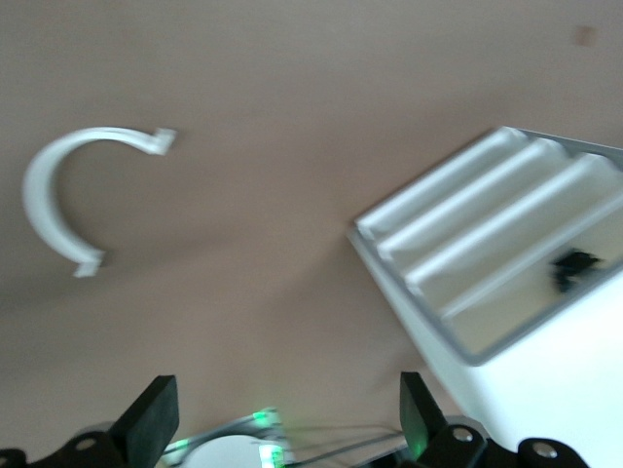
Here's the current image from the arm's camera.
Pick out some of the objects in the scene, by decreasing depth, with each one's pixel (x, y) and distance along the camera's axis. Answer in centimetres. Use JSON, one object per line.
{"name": "white ridged tray", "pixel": [463, 255], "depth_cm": 41.7}
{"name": "white C-shaped plastic part", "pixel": [40, 202], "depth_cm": 40.0}
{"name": "small black plastic part", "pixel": [574, 264], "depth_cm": 35.9}

